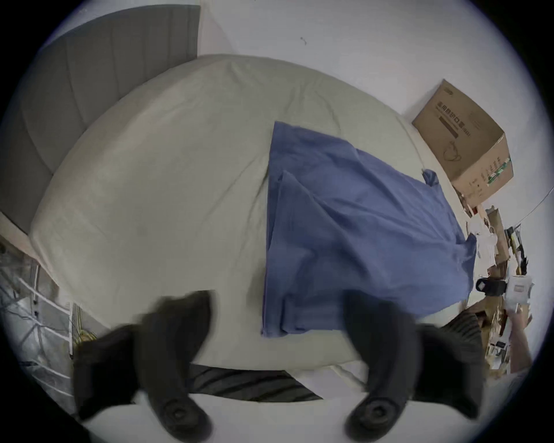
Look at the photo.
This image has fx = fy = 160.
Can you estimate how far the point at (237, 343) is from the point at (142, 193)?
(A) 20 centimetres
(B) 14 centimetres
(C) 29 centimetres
A
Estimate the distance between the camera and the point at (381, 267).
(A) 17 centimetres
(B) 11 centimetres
A
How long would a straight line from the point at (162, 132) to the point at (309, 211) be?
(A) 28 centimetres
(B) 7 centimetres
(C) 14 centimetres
A
